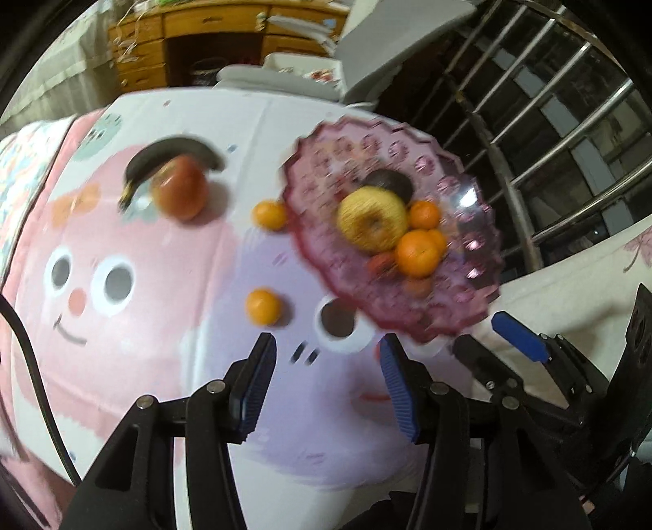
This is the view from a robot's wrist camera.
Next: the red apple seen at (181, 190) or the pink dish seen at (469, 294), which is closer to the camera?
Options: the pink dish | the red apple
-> the red apple
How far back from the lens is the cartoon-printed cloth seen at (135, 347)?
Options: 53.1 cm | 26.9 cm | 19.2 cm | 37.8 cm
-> 19.2 cm
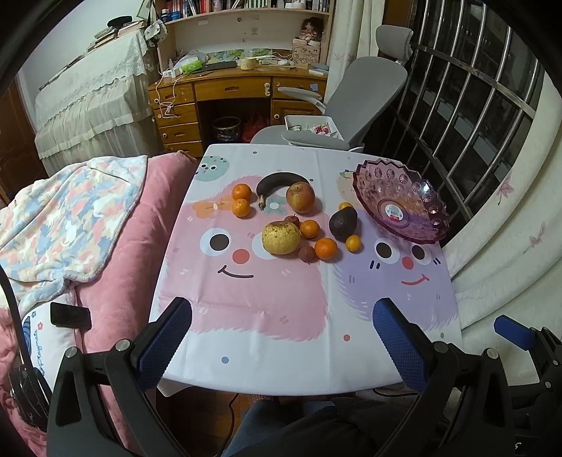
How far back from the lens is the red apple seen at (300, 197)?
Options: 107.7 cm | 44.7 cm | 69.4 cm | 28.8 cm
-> 44.7 cm
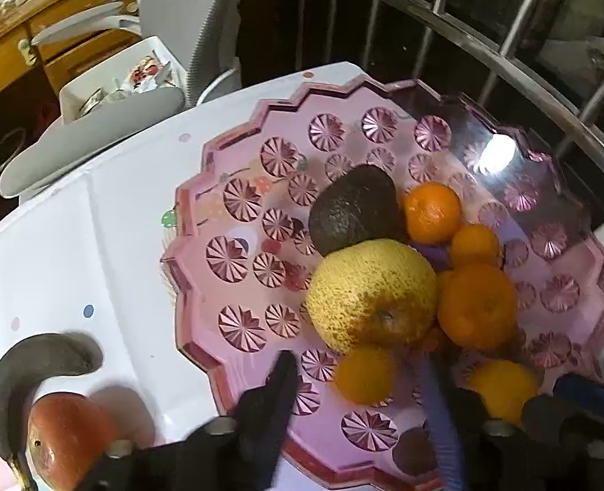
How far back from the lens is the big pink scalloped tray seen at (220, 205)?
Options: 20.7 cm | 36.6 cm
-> 20.7 cm
